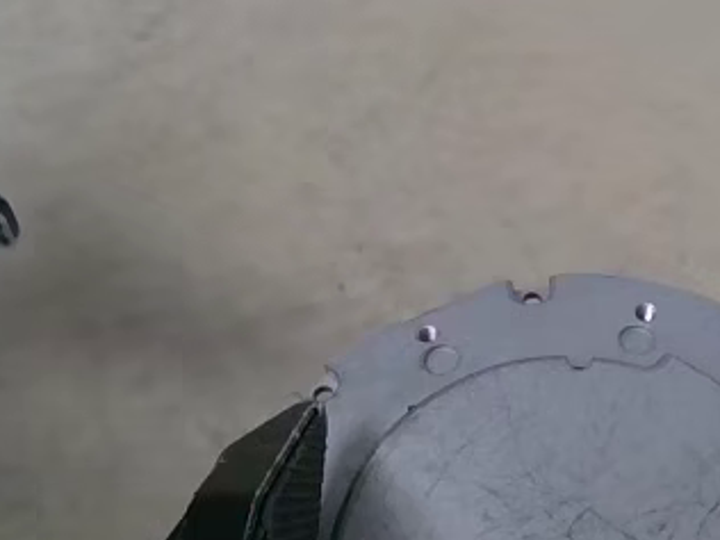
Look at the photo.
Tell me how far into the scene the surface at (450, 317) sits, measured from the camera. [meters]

0.117 m

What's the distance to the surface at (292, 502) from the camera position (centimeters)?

8.9 cm

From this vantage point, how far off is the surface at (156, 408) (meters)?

0.158 m

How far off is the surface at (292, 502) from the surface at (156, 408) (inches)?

2.9 in

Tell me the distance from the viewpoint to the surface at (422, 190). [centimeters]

18.3 cm

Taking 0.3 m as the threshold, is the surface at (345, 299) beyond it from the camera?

no

